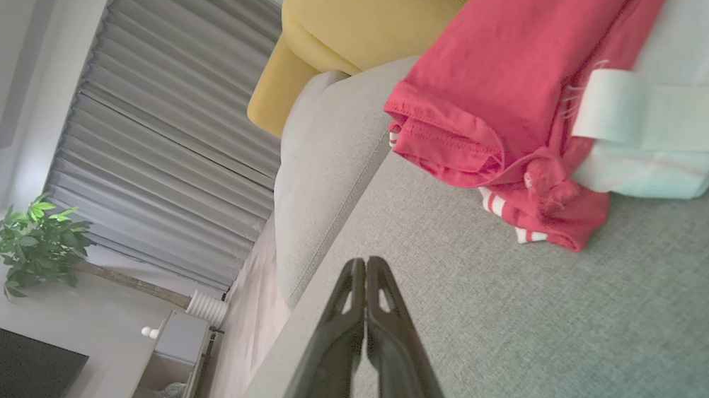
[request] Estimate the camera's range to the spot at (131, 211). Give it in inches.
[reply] 143.3 in.
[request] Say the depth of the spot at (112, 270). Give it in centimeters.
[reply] 310.4 cm.
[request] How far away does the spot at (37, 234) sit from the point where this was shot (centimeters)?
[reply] 271.6 cm.
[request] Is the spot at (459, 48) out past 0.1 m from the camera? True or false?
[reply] True.
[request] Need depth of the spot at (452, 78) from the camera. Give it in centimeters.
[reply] 18.9 cm.
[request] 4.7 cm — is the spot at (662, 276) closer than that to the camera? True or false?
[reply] False.
